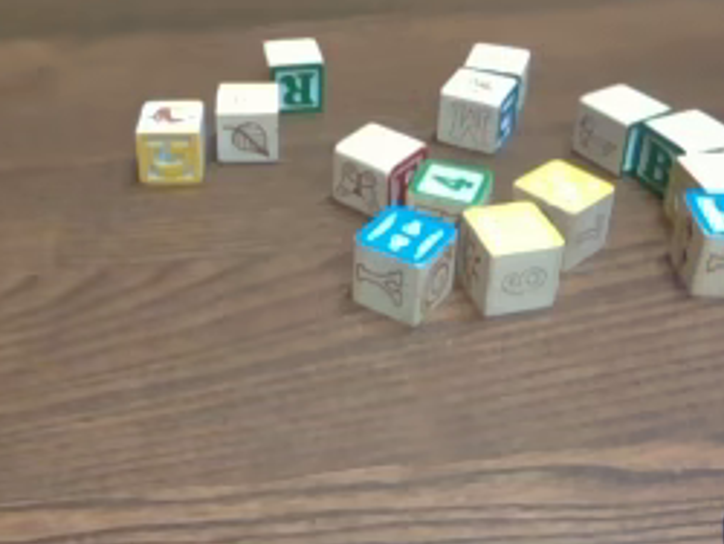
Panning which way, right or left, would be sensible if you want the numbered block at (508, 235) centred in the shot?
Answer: Right.
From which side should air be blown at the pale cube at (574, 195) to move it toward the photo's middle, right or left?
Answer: Right.
